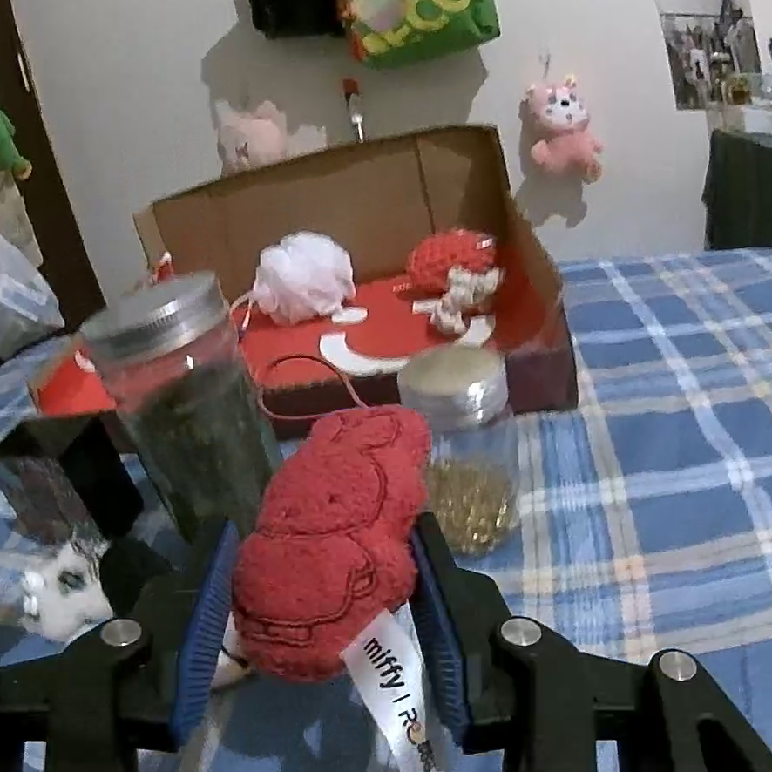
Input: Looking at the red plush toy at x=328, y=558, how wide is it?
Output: 33 mm
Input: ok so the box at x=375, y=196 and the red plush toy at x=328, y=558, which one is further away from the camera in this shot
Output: The box
